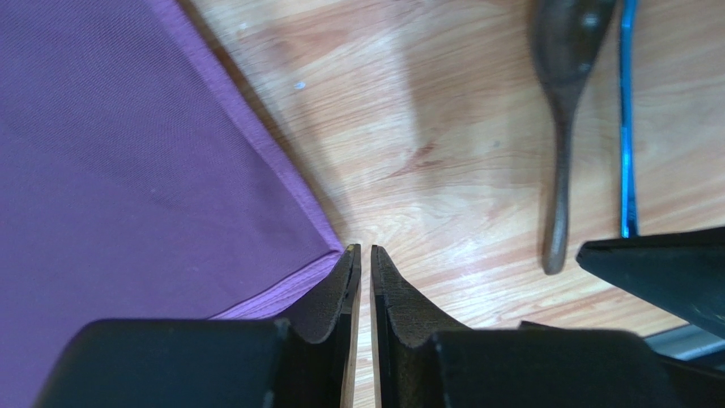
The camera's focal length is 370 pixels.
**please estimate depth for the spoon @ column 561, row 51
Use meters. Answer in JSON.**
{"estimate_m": 0.138}

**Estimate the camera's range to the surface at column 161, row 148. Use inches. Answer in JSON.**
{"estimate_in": 5.8}

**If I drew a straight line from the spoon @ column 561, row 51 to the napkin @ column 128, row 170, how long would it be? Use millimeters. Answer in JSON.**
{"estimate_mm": 179}

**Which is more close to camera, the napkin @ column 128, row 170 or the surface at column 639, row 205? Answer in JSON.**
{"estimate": "napkin @ column 128, row 170"}

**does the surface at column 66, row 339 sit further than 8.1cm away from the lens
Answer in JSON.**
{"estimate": true}

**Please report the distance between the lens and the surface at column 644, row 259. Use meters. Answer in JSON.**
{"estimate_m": 0.134}

